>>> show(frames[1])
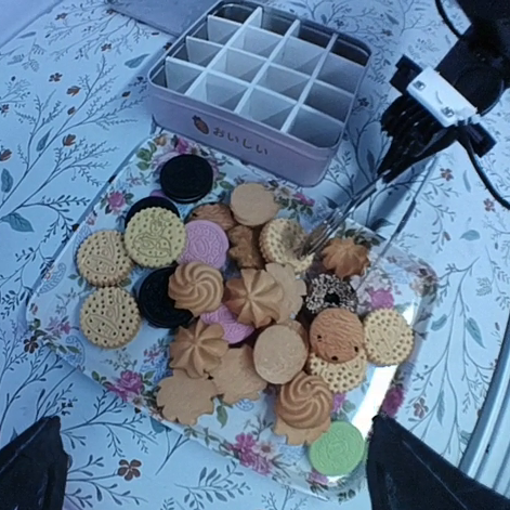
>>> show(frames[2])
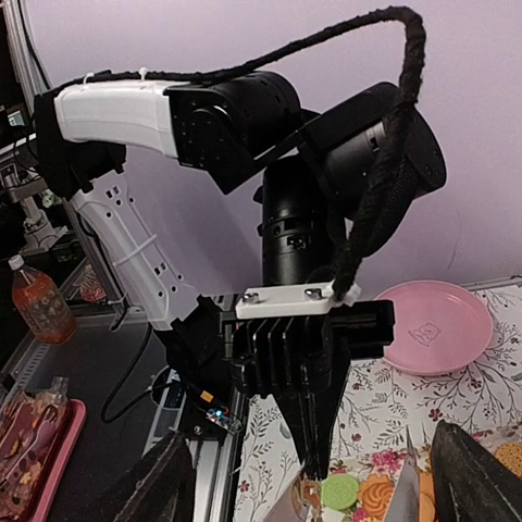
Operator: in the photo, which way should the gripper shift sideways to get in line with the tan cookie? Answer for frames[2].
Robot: right
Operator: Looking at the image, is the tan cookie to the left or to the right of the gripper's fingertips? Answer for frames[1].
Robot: right
